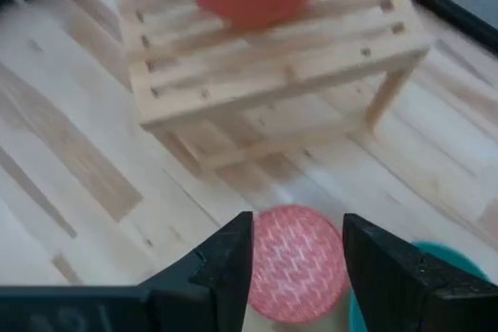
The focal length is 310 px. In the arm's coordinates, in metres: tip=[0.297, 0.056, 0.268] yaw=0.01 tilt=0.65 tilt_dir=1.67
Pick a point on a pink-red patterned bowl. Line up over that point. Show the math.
Pink-red patterned bowl: pixel (296, 262)
Where the gripper would land: (296, 252)
Error right in the image ≈ 0.000 m
Error up in the image ≈ -0.009 m
Image right, in the arm's axes = (cos(yaw), sin(yaw)) = (cos(0.01), sin(0.01)) = (1.000, 0.010)
Image up, in the arm's axes = (-sin(yaw), cos(yaw)) = (-0.010, 1.000)
Move = error right × image right + error up × image up = 0.000 × (1.000, 0.010) + (-0.009) × (-0.010, 1.000) = (0.000, -0.009) m
Target = tip + move = (0.297, 0.056) + (0.000, -0.009) = (0.297, 0.047) m
Length of the move = √(0.000² + (-0.009)²) = 0.009 m
Lined up to begin with (within 0.02 m)? 0.009 < 0.02, so yes
